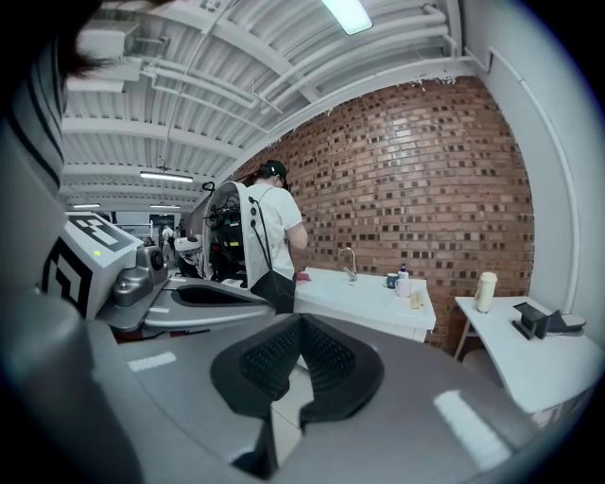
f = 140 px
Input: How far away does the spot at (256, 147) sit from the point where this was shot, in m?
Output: ~2.06 metres
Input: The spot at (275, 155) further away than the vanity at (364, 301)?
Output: Yes
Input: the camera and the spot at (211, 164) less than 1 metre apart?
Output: No
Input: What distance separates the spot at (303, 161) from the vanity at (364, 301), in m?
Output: ~1.43 metres
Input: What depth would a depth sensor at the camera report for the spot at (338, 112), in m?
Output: ~1.14 metres
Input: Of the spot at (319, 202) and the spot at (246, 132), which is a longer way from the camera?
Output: The spot at (246, 132)
